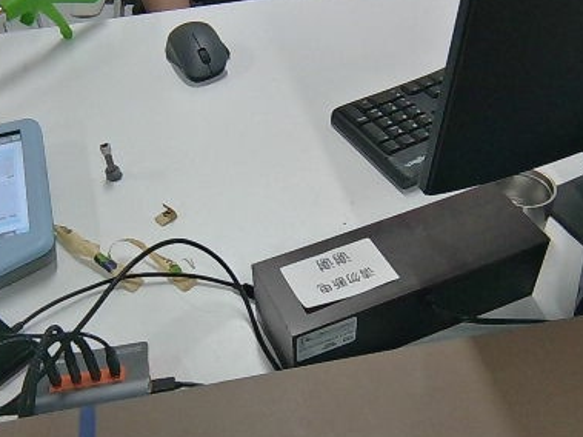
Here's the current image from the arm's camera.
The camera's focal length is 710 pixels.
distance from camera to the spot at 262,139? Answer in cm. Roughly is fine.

79 cm

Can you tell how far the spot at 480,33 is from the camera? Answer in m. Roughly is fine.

0.42 m

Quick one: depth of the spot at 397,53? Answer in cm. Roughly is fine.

90 cm

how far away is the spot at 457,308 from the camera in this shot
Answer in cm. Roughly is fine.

57 cm

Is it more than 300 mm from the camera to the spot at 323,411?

yes

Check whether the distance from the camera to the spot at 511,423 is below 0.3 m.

no

